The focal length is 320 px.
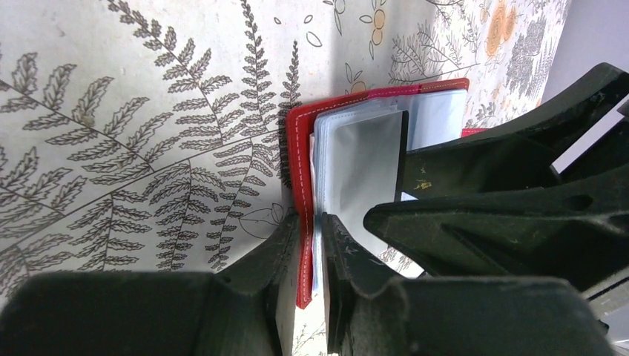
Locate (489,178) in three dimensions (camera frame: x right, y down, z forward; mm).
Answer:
(94, -2, 171)

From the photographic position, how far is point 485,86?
12.26 inches

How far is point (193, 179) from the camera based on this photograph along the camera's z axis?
4.22 inches

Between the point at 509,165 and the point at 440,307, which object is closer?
the point at 440,307

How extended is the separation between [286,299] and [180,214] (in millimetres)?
48

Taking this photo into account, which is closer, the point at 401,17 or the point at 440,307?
the point at 440,307

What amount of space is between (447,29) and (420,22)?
0.135 ft

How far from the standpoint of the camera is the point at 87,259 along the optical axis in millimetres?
90

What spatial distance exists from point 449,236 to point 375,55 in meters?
0.096

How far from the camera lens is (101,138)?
8.3cm

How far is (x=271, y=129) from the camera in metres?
0.126

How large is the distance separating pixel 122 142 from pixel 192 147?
0.068ft

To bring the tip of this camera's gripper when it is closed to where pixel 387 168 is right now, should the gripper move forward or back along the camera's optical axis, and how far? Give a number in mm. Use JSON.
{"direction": "forward", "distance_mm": 22}

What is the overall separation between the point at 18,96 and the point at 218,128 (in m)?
0.051

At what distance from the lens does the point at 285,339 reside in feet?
0.284

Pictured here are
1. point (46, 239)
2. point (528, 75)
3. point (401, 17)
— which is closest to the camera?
point (46, 239)

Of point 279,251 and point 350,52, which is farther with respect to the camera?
point 350,52

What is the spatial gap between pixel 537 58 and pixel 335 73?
1.501 feet

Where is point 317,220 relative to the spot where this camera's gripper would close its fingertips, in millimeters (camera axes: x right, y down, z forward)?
(3, 0, 1)

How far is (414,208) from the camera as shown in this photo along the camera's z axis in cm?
13.6

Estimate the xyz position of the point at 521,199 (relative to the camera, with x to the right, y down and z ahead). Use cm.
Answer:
(7.7, 0.7, 11.9)

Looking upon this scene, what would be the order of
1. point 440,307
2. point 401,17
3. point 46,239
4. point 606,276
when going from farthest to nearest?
1. point 401,17
2. point 606,276
3. point 46,239
4. point 440,307

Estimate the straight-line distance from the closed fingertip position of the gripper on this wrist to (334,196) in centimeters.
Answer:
1.6

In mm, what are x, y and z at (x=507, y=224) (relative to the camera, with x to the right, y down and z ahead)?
(72, 16, 119)

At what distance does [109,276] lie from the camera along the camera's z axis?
0.109ft

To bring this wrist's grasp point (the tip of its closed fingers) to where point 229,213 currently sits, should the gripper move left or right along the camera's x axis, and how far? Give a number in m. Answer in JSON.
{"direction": "left", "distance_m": 0.031}

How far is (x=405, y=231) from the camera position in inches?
5.50
